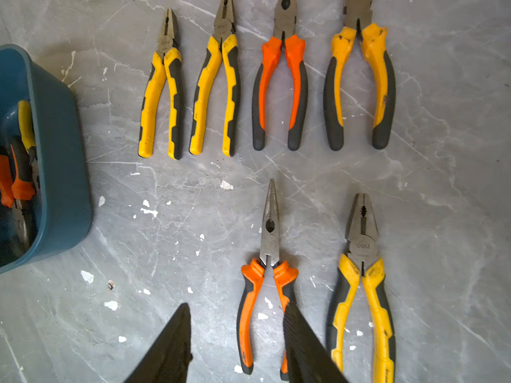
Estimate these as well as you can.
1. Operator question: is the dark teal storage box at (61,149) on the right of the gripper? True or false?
False
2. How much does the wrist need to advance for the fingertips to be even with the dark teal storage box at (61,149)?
About 17.8 cm along the axis.
